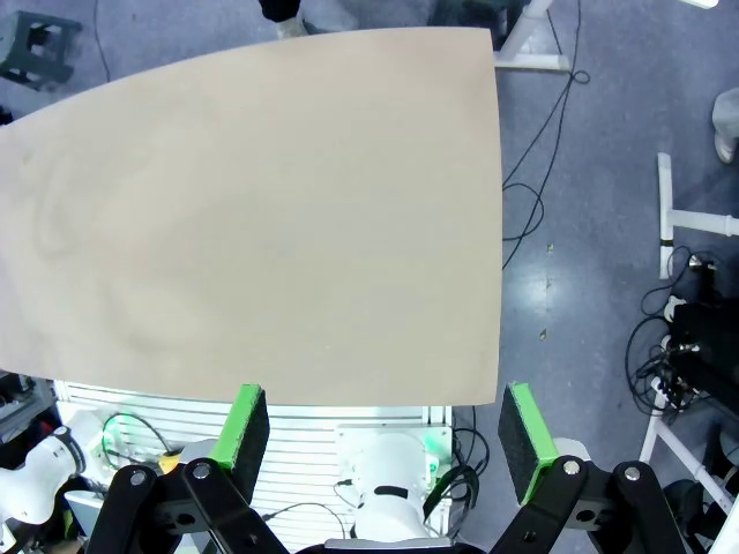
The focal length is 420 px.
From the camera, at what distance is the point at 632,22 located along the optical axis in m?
1.23

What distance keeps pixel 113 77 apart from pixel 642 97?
88.79 inches

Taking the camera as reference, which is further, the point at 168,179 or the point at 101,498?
the point at 101,498

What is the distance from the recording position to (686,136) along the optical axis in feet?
4.24

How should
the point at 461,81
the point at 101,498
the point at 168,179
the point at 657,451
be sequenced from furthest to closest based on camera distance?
the point at 657,451
the point at 101,498
the point at 168,179
the point at 461,81

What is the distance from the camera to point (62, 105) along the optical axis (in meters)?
0.62

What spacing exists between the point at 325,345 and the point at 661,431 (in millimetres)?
1621

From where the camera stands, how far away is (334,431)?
846 millimetres

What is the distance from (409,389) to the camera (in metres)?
0.66

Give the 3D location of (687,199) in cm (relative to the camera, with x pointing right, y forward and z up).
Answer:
(129.6, 134.4, 35.5)

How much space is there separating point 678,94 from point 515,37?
844mm

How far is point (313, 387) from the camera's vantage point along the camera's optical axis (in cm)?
67.5

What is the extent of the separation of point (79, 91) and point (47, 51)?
377mm

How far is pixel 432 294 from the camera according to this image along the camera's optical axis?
62.6cm

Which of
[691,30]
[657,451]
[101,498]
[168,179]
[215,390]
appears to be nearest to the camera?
[168,179]

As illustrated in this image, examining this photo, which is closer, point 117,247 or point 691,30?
point 117,247

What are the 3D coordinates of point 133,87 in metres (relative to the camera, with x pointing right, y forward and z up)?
(-0.425, 0.605, 0.355)

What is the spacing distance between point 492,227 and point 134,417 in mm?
926

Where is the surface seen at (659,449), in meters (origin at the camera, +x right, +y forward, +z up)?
(1.383, 1.559, -0.785)

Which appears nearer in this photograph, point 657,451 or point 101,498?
point 101,498

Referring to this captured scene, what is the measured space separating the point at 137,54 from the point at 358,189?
1.58 meters

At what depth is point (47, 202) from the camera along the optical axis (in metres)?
0.66

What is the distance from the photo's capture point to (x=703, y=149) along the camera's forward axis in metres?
1.29
